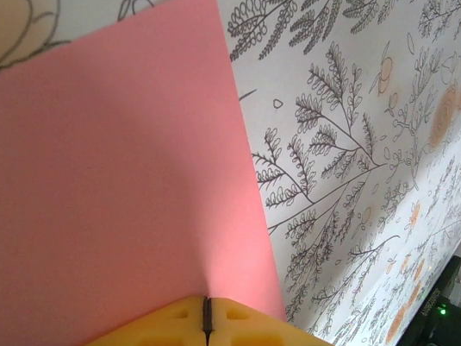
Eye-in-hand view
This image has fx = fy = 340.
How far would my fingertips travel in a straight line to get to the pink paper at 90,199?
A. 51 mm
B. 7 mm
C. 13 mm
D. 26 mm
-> A
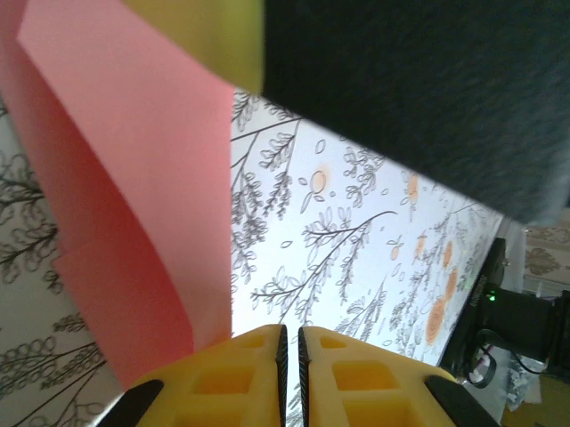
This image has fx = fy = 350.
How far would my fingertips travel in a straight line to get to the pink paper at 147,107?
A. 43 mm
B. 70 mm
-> B
